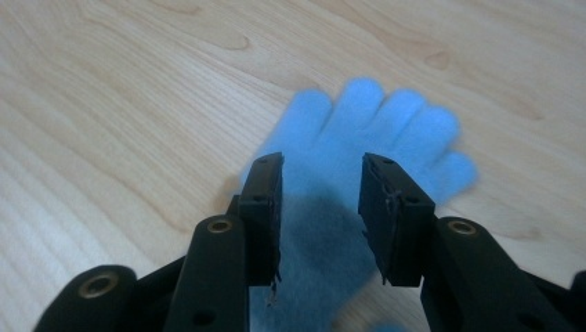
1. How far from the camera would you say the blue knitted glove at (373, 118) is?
About 14.2 cm from the camera.
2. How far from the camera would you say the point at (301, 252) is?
About 10.0 cm from the camera.
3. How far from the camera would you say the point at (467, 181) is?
About 13.4 cm from the camera.
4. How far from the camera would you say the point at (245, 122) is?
About 15.0 cm from the camera.
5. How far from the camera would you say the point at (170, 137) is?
About 14.6 cm from the camera.
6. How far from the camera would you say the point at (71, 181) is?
About 13.8 cm from the camera.
